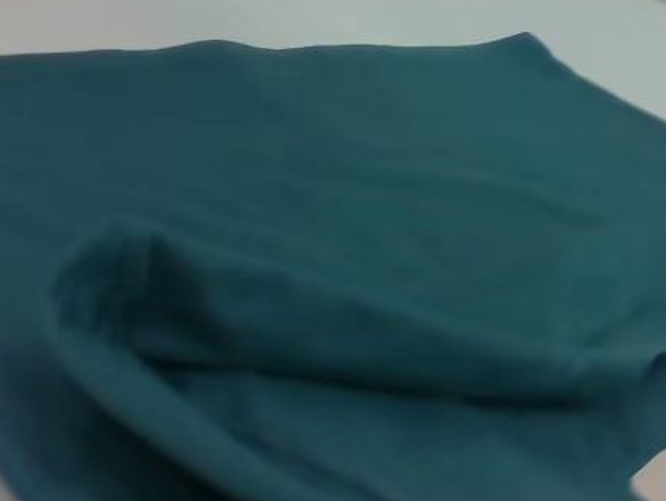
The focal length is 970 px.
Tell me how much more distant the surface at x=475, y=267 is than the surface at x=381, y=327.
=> Depth difference is 8.9 cm.
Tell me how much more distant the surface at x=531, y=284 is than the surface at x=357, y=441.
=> Depth difference is 11.9 cm.
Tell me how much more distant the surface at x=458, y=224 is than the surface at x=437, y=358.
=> Depth difference is 11.6 cm.
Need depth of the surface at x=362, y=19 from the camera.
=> 69.9 cm or so.
